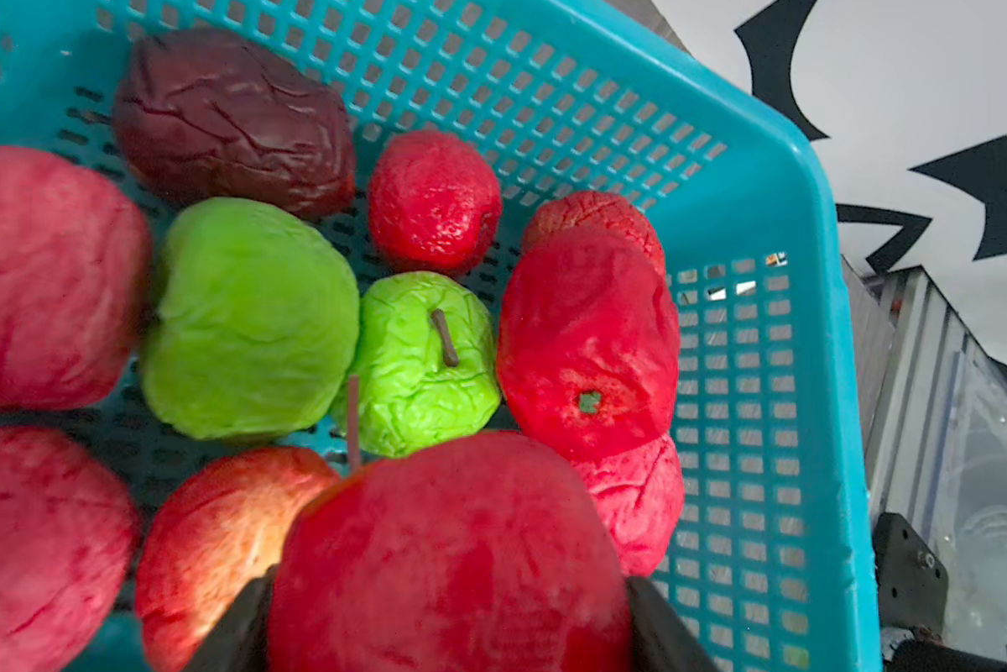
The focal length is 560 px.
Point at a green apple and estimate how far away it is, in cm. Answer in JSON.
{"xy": [257, 295], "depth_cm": 15.6}
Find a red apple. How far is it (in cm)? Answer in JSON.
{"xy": [217, 532], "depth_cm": 14.6}
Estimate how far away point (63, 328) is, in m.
0.14
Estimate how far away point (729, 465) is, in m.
0.24
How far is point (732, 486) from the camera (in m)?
0.24
